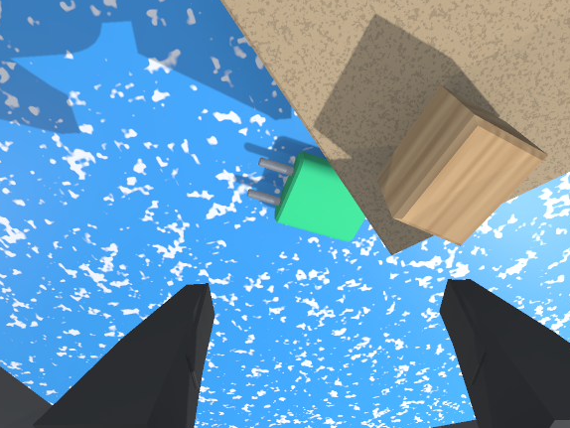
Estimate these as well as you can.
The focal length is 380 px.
Are the camera and the block at pixel column 455, row 168 separated by more than 5 in?
=> no
Of the two, the charger at pixel column 313, row 199 and the box at pixel column 420, row 45, which one is farther back?
=> charger
Depth estimate for the spot at pixel column 91, row 252, please. I need it in inches. Just the number.
=> 9.0
Estimate the real-world distance between the block at pixel column 455, row 168 and the box at pixel column 420, row 45. I need it in inches. Just the number.
=> 1.2
